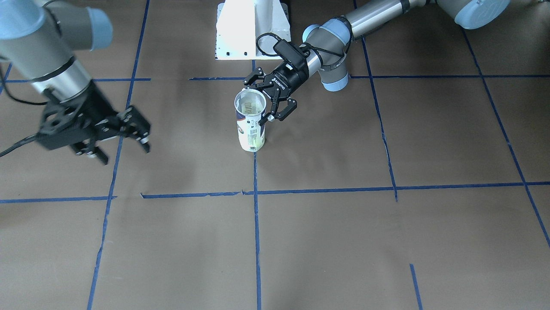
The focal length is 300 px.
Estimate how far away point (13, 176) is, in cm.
81.9
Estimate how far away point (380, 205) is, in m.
0.841
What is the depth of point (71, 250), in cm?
75.3
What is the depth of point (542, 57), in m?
1.099
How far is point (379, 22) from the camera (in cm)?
86.5
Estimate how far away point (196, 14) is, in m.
1.105
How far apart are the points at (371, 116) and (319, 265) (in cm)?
49.6
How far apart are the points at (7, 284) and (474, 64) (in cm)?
154.5
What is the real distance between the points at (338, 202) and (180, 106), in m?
0.567
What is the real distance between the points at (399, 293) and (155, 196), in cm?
68.3
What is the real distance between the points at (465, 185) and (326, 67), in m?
0.538
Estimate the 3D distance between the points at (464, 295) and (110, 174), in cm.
99.4
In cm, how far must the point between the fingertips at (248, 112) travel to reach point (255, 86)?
6.8
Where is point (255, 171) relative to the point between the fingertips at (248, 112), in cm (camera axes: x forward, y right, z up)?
11.7, 1.0, -15.1
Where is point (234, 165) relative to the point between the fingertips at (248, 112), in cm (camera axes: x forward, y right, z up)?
12.4, -5.2, -13.7
